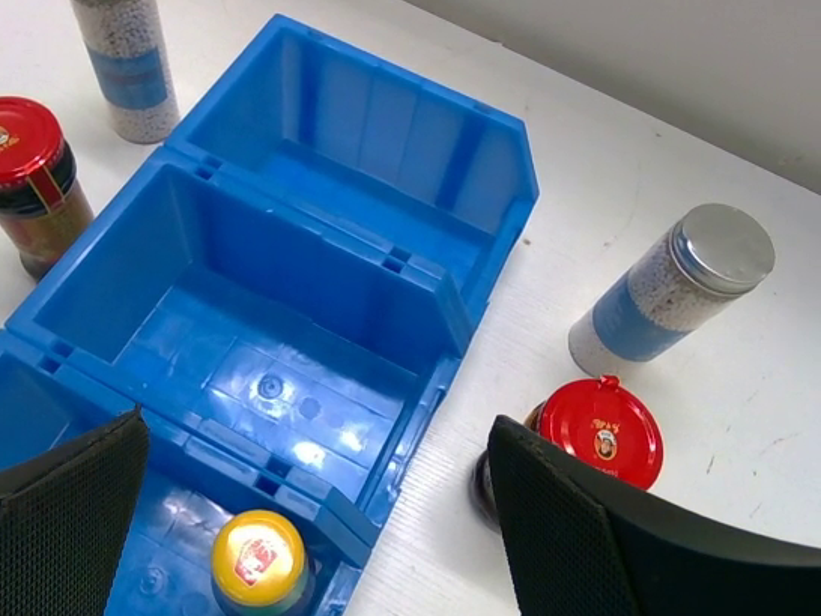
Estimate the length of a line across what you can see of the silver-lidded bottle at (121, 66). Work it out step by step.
Real size ≈ 5.7 cm
Edge pixels: (94, 72), (166, 57)
Size in the image = √((166 − 94)² + (72 − 57)²) = 74 px
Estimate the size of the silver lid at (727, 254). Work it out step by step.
Real size ≈ 5.6 cm
Edge pixels: (687, 214), (757, 284)
Size in the image = √((757 − 687)² + (284 − 214)²) = 99 px
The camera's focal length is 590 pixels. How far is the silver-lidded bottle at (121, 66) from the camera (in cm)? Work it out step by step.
Depth = focal length × real size / size in the image = 590 × 5.7 / 74 = 45.4 cm
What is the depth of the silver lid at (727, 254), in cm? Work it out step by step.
Depth = focal length × real size / size in the image = 590 × 5.6 / 99 = 33.4 cm
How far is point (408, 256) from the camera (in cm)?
36.3
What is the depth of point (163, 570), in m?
0.38
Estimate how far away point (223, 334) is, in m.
0.45
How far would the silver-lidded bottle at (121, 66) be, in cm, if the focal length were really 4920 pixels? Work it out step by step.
Depth = focal length × real size / size in the image = 4920 × 5.7 / 74 = 379.0 cm
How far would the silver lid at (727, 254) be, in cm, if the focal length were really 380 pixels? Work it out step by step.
Depth = focal length × real size / size in the image = 380 × 5.6 / 99 = 21.5 cm
